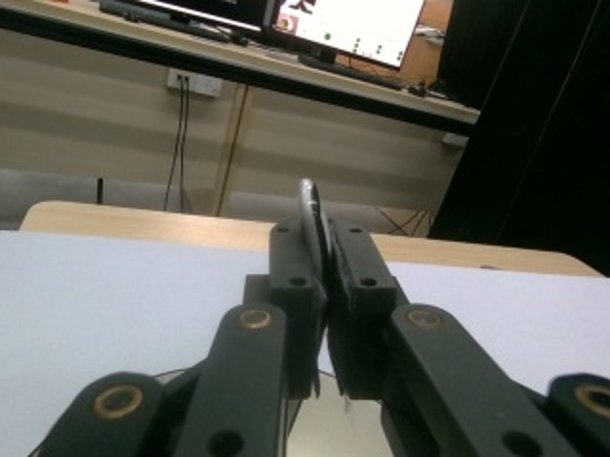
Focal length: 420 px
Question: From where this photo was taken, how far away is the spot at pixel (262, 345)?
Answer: approx. 0.06 metres

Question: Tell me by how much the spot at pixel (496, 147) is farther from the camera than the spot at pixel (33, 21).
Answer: approx. 0.55 metres

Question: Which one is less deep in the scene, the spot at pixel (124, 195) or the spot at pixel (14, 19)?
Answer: the spot at pixel (14, 19)

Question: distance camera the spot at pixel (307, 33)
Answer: approx. 1.58 metres

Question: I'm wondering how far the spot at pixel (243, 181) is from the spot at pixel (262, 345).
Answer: approx. 1.47 metres

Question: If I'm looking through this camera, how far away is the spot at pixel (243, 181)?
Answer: approx. 1.50 metres

